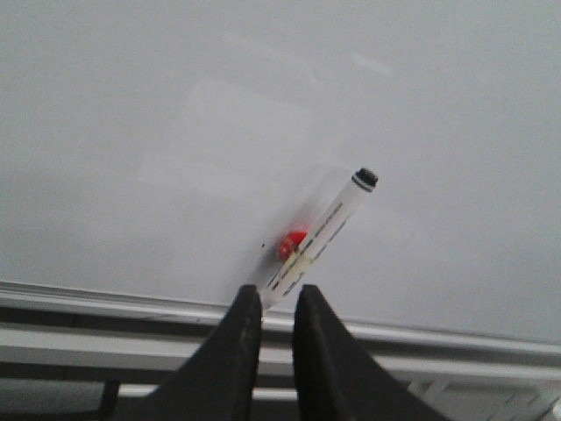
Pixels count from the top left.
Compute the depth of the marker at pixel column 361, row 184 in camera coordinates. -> 25.2 cm.
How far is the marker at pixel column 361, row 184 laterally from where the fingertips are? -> Right: 4.9 cm.
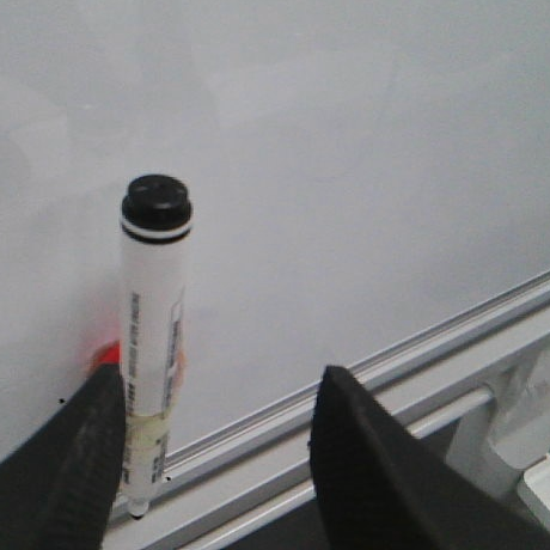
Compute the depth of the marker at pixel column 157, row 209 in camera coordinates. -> 12.0 cm.
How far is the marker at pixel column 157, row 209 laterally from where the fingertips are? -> Left: 1.2 cm.
